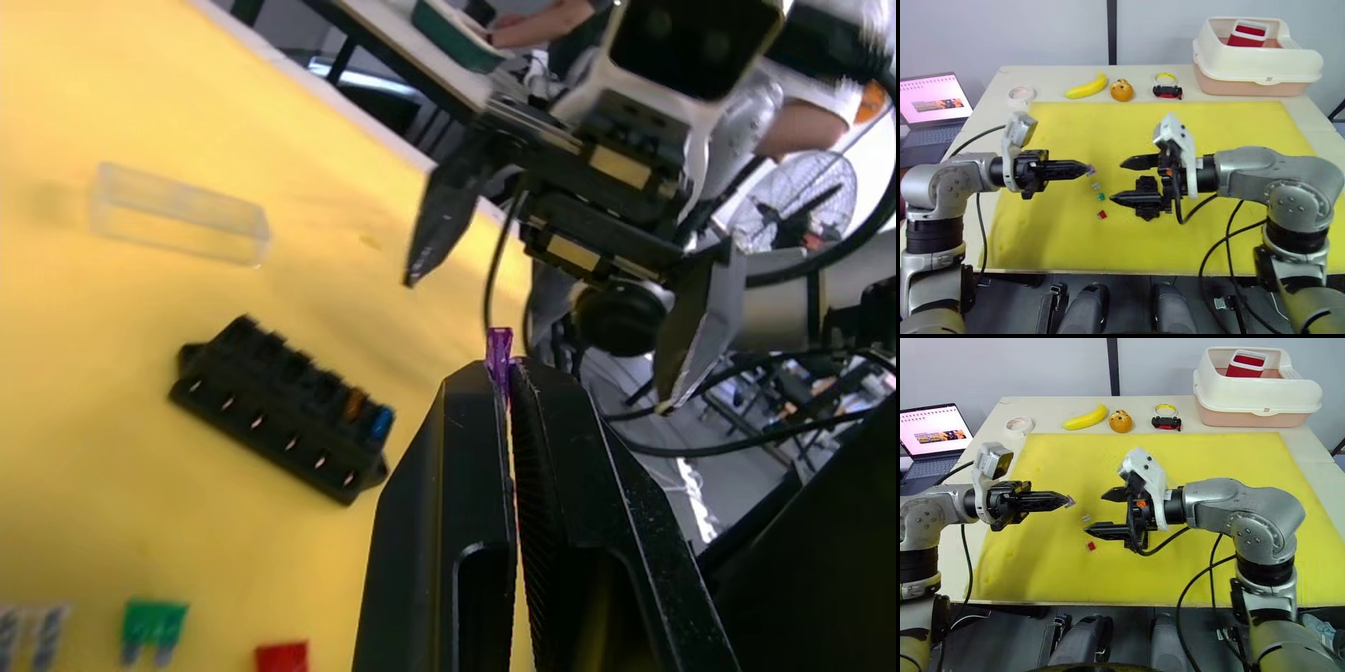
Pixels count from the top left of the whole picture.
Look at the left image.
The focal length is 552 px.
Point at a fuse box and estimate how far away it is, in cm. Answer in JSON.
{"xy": [276, 407], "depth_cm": 23.1}
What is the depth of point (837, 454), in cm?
27.6
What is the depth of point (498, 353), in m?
0.10
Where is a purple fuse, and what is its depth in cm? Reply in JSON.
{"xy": [497, 344], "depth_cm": 10.1}
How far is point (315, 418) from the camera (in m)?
0.23
